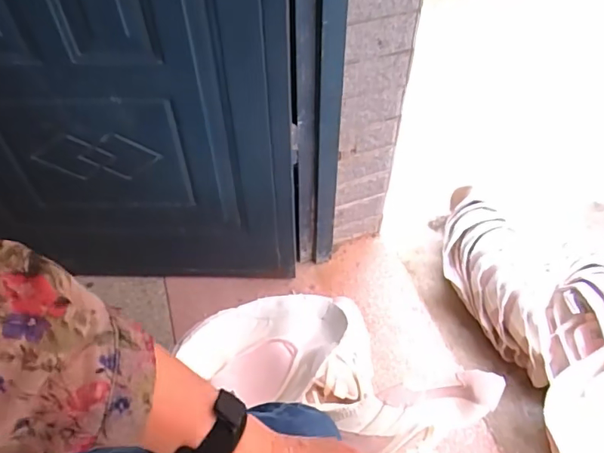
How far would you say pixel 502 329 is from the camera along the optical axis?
0.94 m

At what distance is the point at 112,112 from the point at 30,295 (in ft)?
1.68

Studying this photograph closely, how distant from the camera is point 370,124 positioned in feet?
2.93

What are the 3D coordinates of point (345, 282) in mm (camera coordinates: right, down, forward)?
(93, 120, 1067)

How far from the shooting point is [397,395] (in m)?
0.54

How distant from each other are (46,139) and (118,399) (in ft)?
1.97

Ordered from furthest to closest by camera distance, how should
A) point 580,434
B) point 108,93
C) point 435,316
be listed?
point 435,316 > point 580,434 > point 108,93

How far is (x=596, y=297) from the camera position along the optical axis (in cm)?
93.0

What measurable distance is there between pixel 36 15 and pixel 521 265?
87.2cm

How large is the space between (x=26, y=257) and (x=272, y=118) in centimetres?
52.4

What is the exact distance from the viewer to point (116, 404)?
0.30m

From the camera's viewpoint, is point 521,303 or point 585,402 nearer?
point 585,402

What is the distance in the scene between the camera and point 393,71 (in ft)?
2.73

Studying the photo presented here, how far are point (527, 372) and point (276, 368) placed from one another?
59.4 centimetres

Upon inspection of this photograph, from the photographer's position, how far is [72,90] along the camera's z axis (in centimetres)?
69.9

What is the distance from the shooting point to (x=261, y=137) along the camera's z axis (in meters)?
0.80

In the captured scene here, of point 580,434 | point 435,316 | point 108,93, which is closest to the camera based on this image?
point 108,93

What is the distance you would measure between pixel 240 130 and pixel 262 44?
0.17m

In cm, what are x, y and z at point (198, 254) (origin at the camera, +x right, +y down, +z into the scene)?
(-20.3, 5.6, 98.1)

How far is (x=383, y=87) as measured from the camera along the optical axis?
84.6 cm

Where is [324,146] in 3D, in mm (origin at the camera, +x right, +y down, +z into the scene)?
(38, -139, 859)

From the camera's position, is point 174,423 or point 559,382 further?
point 559,382

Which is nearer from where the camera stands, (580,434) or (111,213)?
(580,434)
